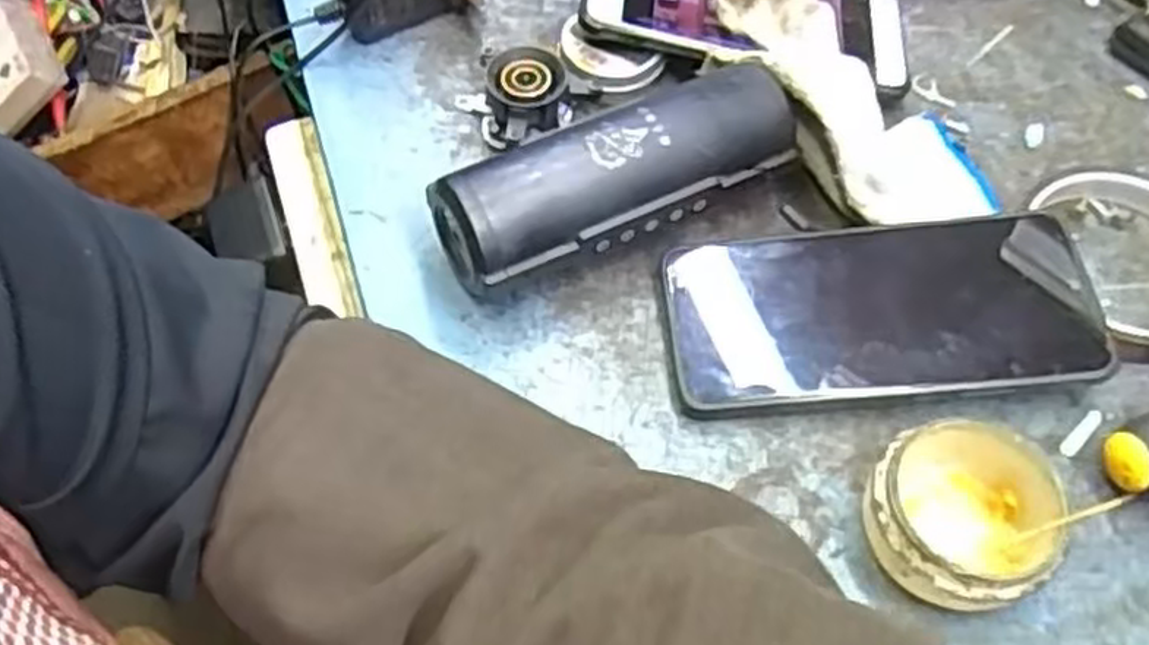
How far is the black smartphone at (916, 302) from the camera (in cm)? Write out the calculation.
Opposite edges: (664, 333), (1095, 294)
True size parallel to the image plane ≈ 17.2 cm
Size in the image = √((1095 - 664)² + (333 - 294)²) = 433 px
Focal length ≈ 1010 px
Distance from the camera = focal length × true size / size in the image = 1010 × 17.2 / 433 = 40.1 cm
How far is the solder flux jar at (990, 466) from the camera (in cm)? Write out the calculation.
Opposite edges: (861, 511), (1068, 511)
True size parallel to the image plane ≈ 7.2 cm
Size in the image = 1068 - 861 = 207 px
Distance from the camera = focal length × true size / size in the image = 1010 × 7.2 / 207 = 35.1 cm
